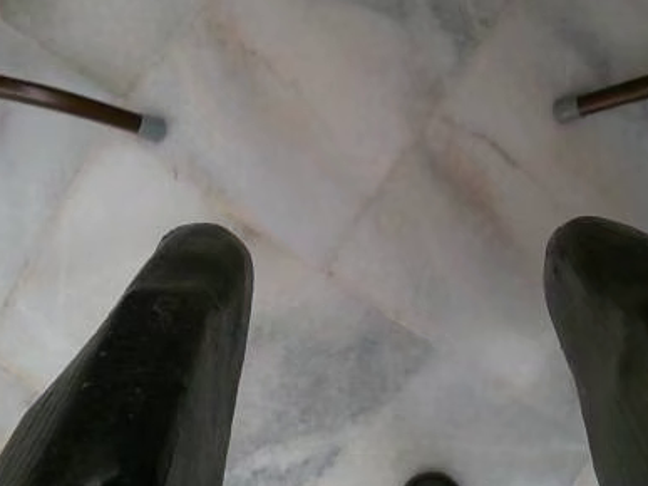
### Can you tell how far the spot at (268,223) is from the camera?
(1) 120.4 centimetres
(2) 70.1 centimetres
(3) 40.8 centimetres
2

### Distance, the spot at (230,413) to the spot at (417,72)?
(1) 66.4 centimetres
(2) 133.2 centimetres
1

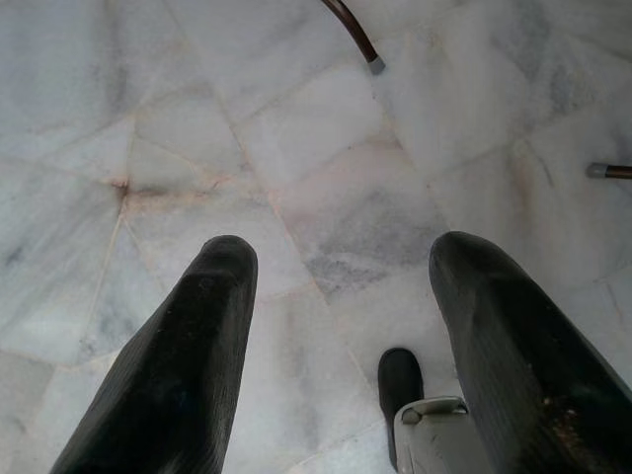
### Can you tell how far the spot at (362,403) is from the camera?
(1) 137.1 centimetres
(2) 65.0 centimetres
2

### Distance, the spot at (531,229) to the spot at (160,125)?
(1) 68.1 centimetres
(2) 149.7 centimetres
1

